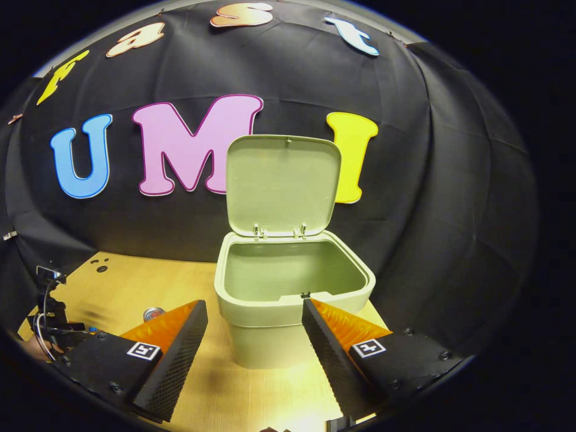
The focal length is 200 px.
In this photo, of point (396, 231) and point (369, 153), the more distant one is point (396, 231).
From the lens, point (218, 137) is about 41.8 cm away.
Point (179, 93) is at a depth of 33.3 cm.
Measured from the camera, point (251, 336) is 20.1 cm away.
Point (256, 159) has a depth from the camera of 28.8 cm.
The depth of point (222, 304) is 18.1 cm.
